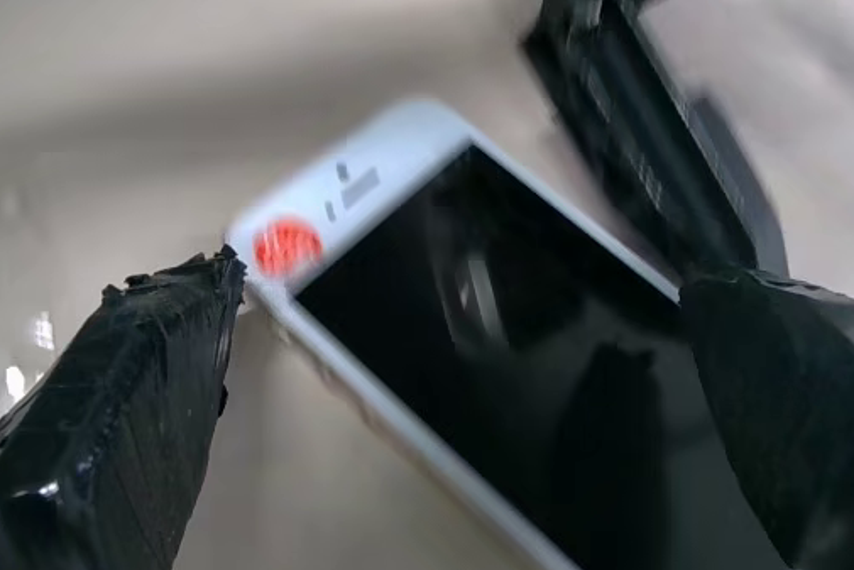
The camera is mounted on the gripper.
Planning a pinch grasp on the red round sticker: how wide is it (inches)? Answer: About 0.5 inches.
